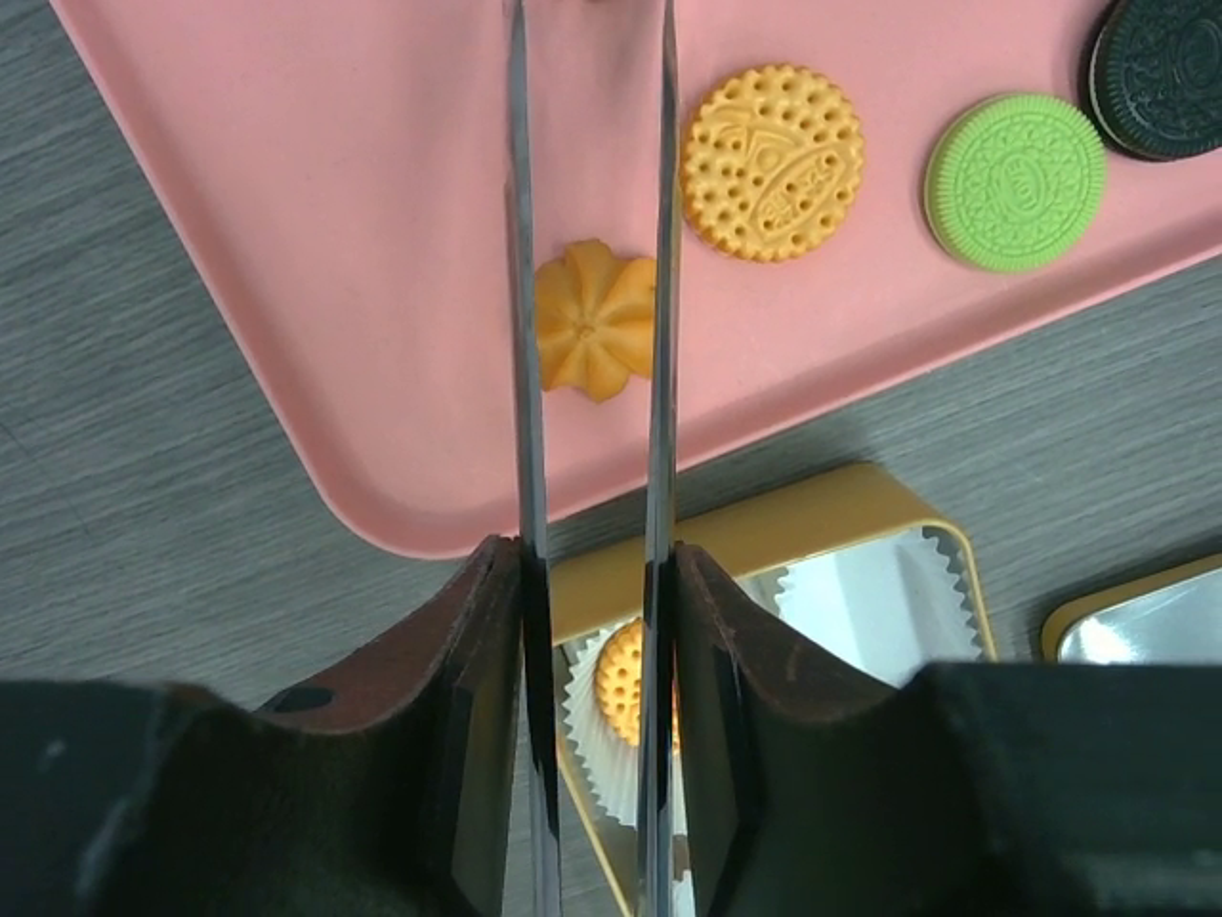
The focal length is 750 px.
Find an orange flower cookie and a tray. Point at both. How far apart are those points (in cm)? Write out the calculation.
Orange flower cookie: pixel (587, 323), depth ≈ 19.7 cm
Tray: pixel (344, 232), depth ≈ 20.2 cm
Gap in the image plane ≈ 7.1 cm
Depth gap = 20.2 − 19.7 = 0.5 cm
Straight-line distance = √(gap in the image plane² + depth gap²) = √(7.1² + 0.5²) = 7.1 cm
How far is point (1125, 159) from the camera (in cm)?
19.8
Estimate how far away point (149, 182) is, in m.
0.187
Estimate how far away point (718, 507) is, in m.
0.228
